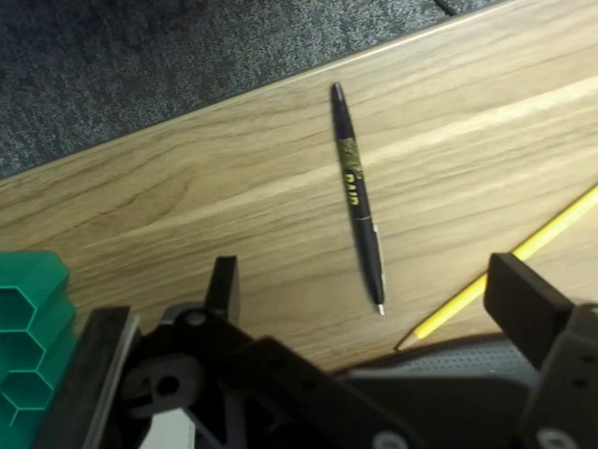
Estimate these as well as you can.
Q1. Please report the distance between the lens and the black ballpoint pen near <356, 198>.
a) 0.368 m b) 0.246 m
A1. b

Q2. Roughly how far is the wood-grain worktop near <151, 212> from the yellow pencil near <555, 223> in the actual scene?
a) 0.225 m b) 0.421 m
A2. a

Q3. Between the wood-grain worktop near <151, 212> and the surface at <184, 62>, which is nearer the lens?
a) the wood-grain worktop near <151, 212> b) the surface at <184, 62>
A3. a

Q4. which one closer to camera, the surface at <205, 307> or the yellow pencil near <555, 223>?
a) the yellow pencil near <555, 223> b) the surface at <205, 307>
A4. b

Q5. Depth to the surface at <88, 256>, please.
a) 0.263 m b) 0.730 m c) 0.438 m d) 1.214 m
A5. a

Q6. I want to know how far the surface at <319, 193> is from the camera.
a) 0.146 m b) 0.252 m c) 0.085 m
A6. b

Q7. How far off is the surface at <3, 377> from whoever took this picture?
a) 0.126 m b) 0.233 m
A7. b

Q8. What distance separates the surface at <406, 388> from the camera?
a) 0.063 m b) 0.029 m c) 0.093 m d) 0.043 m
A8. c

